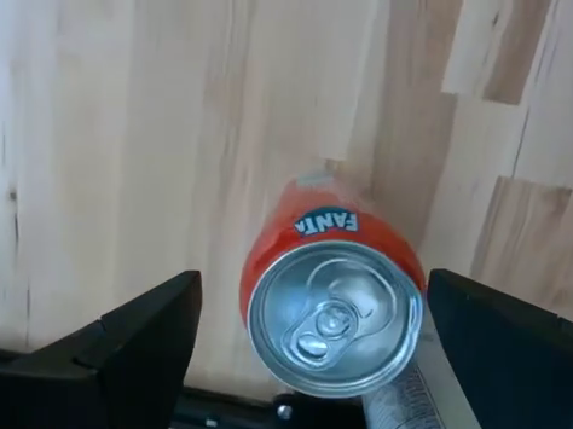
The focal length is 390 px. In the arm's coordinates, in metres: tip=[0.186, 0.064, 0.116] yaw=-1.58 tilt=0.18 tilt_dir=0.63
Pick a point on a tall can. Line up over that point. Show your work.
Tall can: at (333, 279)
Spot straight below the gripper: (319, 278)
Gap right in the image ≈ 0.004 m
Gap up in the image ≈ -0.001 m
Image right, in the arm's axes = (cos(yaw), sin(yaw)) = (cos(-1.58), sin(-1.58)) = (-0.009, -1.000)
Image up, in the arm's axes = (-sin(yaw), cos(yaw)) = (1.000, -0.009)
Move = gap right · image right + gap up · image up = 0.004 · (-0.009, -1.000) + (-0.001) · (1.000, -0.009) = (-0.001, -0.004) m
New position = tip + move = (0.186, 0.064) + (-0.001, -0.004) = (0.185, 0.060) m
Length of the move = √((-0.001)² + (-0.004)²) = 0.004 m
Already lined up (within 0.02 m)? 0.004 < 0.02, so yes
